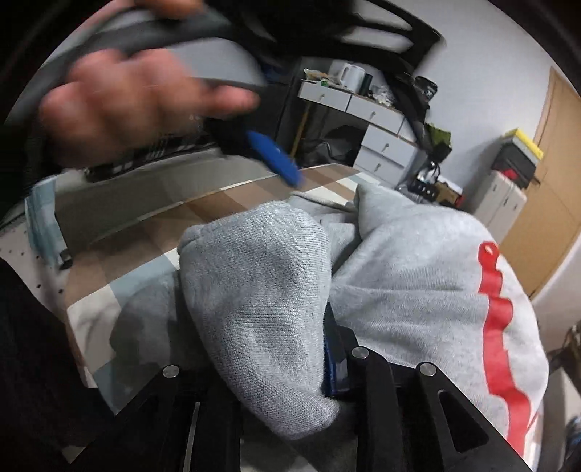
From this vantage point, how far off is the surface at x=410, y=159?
1.143 metres
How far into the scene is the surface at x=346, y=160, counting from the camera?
1.496 metres
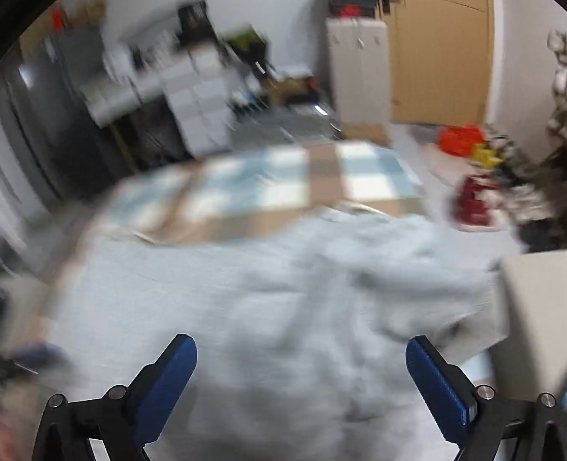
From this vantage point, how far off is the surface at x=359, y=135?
1.106 metres
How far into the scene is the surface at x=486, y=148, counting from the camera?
1.001 metres
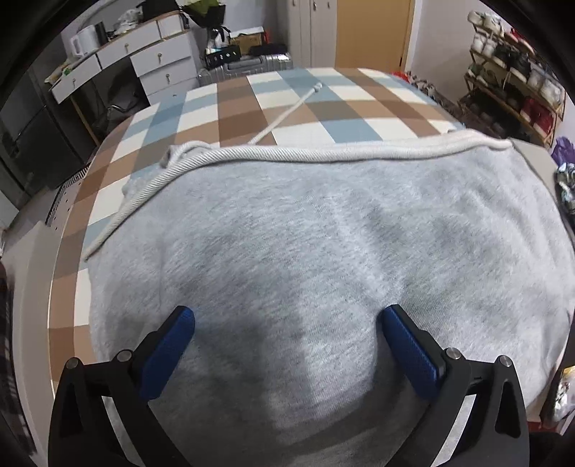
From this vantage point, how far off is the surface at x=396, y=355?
0.083 metres
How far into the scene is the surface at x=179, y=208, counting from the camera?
0.123 metres
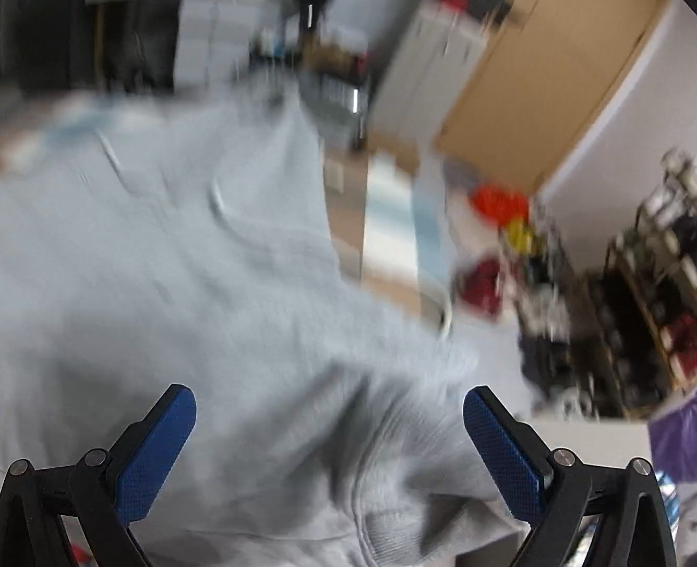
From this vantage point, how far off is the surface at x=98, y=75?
0.971 metres
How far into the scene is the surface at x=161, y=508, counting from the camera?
0.099 metres
